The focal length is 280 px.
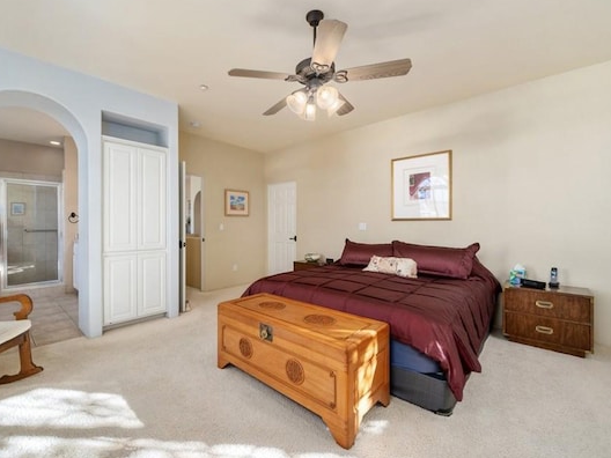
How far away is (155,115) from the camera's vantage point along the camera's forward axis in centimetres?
331

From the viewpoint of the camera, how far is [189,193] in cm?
588

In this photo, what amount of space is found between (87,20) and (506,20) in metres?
3.22

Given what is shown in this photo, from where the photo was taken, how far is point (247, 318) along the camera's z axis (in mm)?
2073

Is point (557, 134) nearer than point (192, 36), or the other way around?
point (192, 36)

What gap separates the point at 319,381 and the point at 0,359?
2929 mm

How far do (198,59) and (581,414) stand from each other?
4.00 metres

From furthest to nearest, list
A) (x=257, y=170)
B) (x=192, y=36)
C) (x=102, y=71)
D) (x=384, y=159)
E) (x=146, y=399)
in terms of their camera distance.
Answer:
(x=257, y=170), (x=384, y=159), (x=102, y=71), (x=192, y=36), (x=146, y=399)

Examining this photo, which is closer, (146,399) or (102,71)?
(146,399)

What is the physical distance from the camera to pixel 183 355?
2.50 m

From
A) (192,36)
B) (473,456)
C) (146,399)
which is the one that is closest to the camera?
(473,456)

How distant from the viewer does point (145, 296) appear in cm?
328

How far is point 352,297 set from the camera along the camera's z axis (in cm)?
227

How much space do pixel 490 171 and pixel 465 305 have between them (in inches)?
76.9

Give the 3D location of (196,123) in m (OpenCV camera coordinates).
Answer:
(-1.72, -1.64, 4.20)

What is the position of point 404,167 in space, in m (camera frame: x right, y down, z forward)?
(1.38, -0.88, 4.08)

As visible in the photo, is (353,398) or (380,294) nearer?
(353,398)

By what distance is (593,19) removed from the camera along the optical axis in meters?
2.32

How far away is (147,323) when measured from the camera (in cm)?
329

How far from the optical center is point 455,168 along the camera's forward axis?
12.2 feet

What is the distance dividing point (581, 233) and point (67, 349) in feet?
17.2

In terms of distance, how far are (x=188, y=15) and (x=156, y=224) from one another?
2303mm

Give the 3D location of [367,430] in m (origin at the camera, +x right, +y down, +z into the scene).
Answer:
(0.36, 1.21, 1.69)
